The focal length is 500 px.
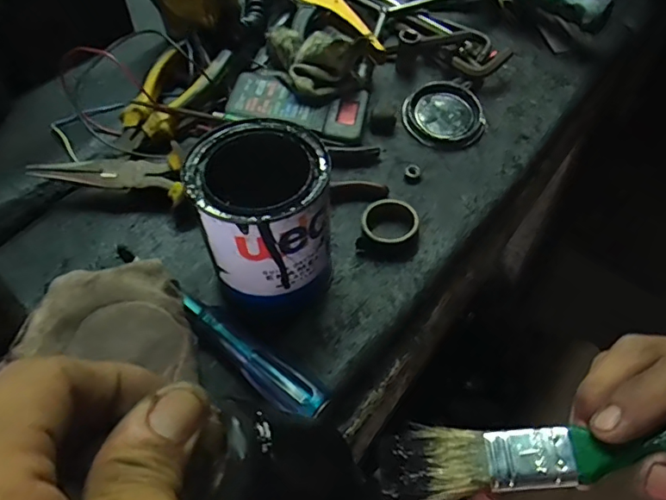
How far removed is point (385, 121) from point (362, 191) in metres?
0.084

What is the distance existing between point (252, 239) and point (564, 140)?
37.1 cm

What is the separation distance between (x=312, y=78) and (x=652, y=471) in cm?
38.6

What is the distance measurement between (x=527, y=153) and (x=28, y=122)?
1.434 feet

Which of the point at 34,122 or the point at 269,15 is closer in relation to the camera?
the point at 34,122

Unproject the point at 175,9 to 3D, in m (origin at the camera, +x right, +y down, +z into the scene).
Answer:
(-0.143, -0.220, 0.472)

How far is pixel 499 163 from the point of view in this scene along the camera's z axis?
436 millimetres

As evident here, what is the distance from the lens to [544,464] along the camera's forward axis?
0.202 m

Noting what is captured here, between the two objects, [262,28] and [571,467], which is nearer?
[571,467]

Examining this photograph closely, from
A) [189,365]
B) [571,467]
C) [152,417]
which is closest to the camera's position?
[152,417]

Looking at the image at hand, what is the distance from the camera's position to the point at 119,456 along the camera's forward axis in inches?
5.46

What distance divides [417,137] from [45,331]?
0.327m

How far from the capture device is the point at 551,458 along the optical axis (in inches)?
7.96

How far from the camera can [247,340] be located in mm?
325

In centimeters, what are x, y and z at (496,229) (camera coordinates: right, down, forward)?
(14.5, -1.8, 43.6)

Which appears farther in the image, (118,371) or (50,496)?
(118,371)

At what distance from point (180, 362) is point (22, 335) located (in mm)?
109

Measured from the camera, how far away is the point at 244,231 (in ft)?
0.911

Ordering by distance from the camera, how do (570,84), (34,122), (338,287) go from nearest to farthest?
1. (338,287)
2. (34,122)
3. (570,84)

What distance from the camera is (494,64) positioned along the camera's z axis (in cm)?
49.1

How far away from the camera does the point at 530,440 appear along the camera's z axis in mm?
209

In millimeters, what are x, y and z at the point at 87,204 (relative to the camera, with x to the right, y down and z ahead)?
(-189, -36, 409)

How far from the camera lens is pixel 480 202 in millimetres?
412
